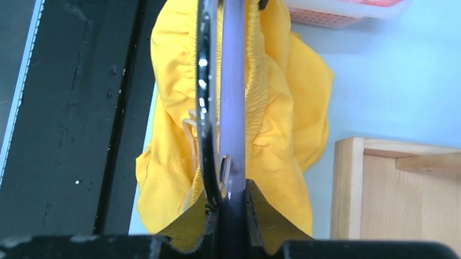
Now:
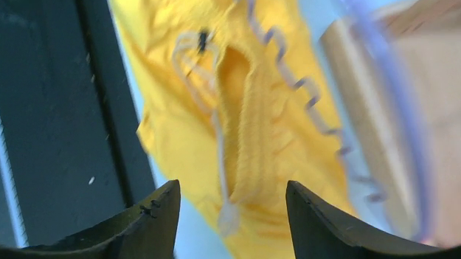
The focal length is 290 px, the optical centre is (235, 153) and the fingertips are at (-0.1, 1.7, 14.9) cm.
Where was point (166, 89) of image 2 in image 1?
[175, 142]
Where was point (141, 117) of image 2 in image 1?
[145, 149]
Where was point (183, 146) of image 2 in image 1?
[163, 201]
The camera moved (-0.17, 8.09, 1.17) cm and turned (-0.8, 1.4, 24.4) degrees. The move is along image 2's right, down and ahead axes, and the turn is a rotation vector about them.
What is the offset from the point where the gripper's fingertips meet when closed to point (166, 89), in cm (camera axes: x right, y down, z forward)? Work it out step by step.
In image 1: (175, 142)
Lens distortion: small
With the camera's turn undone = (175, 142) rotated by (0.8, -1.4, -24.4) degrees = (168, 165)
Shift in y = 165 − 89 = 76 px
Pixels from centre = 165 − 153 = 12 px
Depth = (focal length × move down − pixels from centre × move ahead) / shift = (290 × 8.09 − 12 × 1.17) / 76 = (2346.1 − 14.04) / 76 = 2332.06 / 76 = 30.7 cm
Right of the camera = (x − centre x) × depth / focal length = (166 − 235) × 30.7 / 290 = -7.3 cm
Down from the camera = (y − centre y) × depth / focal length = (89 − 153) × 30.7 / 290 = -6.8 cm
Offset = (right, down, depth) − fingertips = (-7.3, -6.8, 30.7) − (-0.1, 1.7, 14.9) = (-7.2, -8.5, 15.8) cm
If I closed now, would that point be between the fingertips? no
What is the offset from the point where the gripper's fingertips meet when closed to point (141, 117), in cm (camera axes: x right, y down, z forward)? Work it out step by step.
In image 1: (145, 149)
Lens distortion: small
With the camera's turn undone = (145, 149) rotated by (0.8, -1.4, -24.4) degrees = (143, 184)
Shift in y = 184 − 117 = 67 px
Pixels from centre = 184 − 153 = 31 px
Depth = (focal length × move down − pixels from centre × move ahead) / shift = (290 × 8.09 − 31 × 1.17) / 67 = (2346.1 − 36.27) / 67 = 2309.83 / 67 = 34.5 cm
Right of the camera = (x − centre x) × depth / focal length = (141 − 235) × 34.5 / 290 = -11.2 cm
Down from the camera = (y − centre y) × depth / focal length = (117 − 153) × 34.5 / 290 = -4.3 cm
Offset = (right, down, depth) − fingertips = (-11.2, -4.3, 34.5) − (-0.1, 1.7, 14.9) = (-11.1, -6.0, 19.6) cm
If I closed now, would that point be between the fingertips? no
